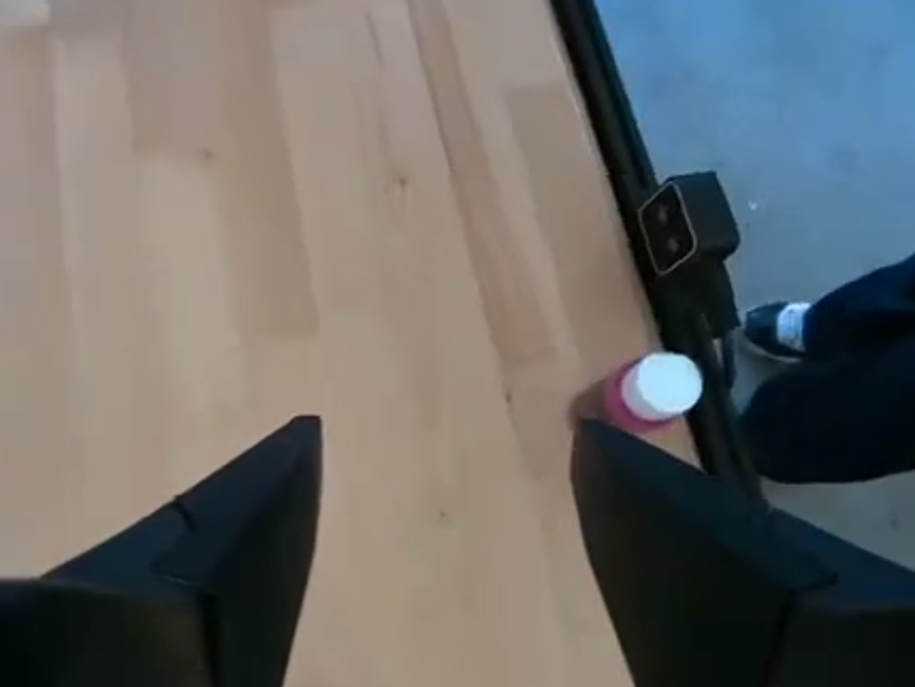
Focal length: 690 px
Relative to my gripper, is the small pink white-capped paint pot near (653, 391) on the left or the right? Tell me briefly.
Right, judging by the image.

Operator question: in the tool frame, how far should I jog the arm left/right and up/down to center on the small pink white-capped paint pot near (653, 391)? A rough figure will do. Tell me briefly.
You'd move 10 cm right and 7 cm down.

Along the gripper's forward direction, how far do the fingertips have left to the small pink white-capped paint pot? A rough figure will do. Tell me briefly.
The small pink white-capped paint pot is 17 cm ahead.

